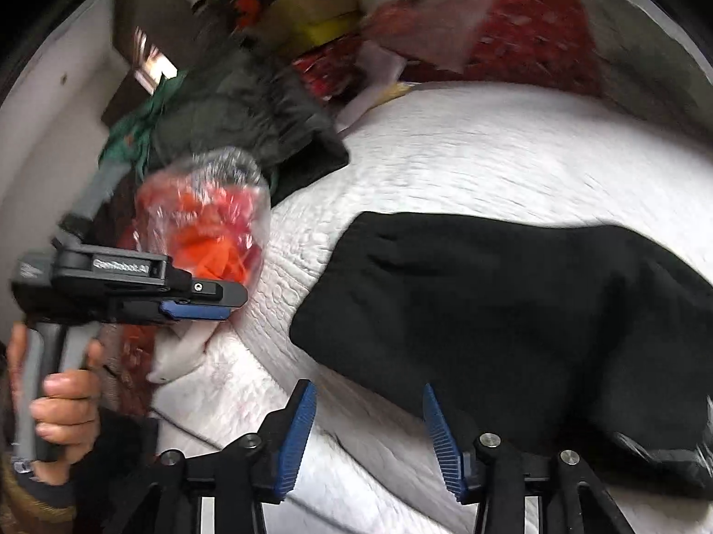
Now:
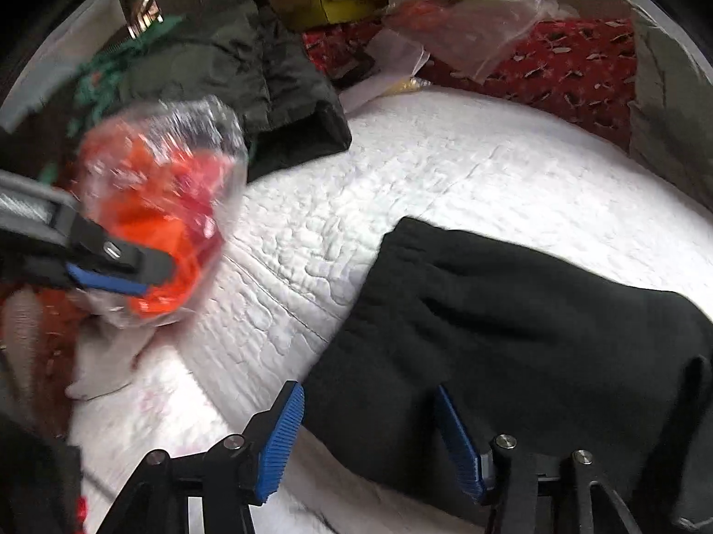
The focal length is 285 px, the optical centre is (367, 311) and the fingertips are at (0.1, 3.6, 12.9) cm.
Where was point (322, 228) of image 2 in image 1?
[327, 229]
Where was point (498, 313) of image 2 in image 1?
[428, 267]
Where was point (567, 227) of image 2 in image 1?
[510, 190]
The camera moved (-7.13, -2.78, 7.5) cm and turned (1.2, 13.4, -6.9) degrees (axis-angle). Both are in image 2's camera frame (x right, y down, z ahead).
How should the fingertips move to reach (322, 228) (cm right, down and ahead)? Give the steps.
In image 1: (327, 229)
Lens distortion: small
Corrected for the turn = (327, 229) rotated by (-1.2, -13.4, 6.9) degrees = (267, 222)
Disparity in x = 267 - 322 = -55 px
Pixels from centre = 267 - 367 = -100 px
Depth = (focal length * move right - pixels from centre * move ahead) / disparity = (285 * (-7.13) - (-100) * 7.5) / (-55) = (-2032.05 - (-750)) / (-55) = -1282.05 / (-55) = 23.3 cm
Right of the camera ~ -3.8 cm
Down from the camera ~ -7.1 cm
Offset = (right, down, depth) - fingertips = (-3.8, -7.1, 23.3) - (0.1, 3.6, 12.9) = (-3.9, -10.7, 10.4) cm
Would closing now pinch that exact spot? no
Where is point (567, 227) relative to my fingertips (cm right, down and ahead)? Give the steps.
In image 1: (510, 190)
Lens distortion: too large to triangulate
Estimated depth ~ 19.0 cm
Right of the camera ~ 16.9 cm
Down from the camera ~ -7.1 cm
Offset = (right, down, depth) - fingertips = (16.9, -7.1, 19.0) - (0.1, 3.6, 12.9) = (16.8, -10.7, 6.1) cm
Would closing now pinch that exact spot? no
